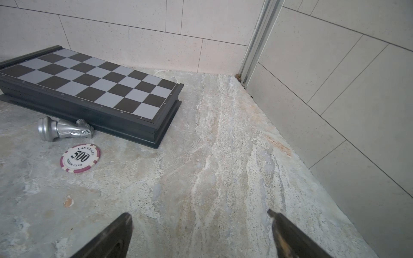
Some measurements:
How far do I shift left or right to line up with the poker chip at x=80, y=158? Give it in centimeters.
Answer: 14.6cm left
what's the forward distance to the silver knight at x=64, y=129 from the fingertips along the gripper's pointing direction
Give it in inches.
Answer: about 4.4in
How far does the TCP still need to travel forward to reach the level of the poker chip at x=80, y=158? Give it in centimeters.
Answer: about 9.1cm
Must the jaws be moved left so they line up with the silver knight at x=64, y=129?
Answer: yes
